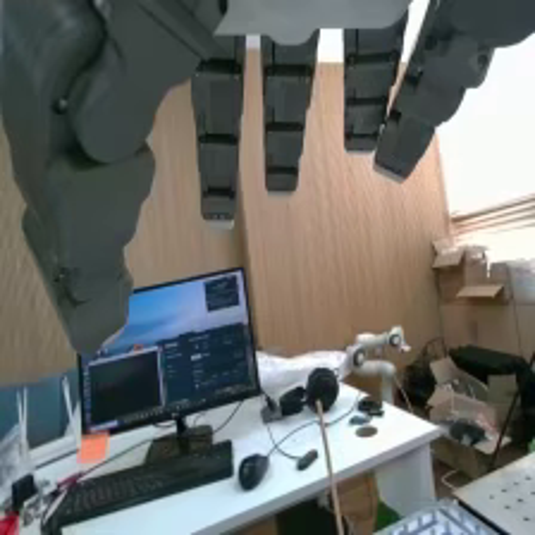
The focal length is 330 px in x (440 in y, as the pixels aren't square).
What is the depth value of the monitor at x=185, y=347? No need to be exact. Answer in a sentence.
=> It's roughly 105 centimeters from the lens.
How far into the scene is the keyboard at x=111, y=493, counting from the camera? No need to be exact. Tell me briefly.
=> Roughly 82 centimeters.
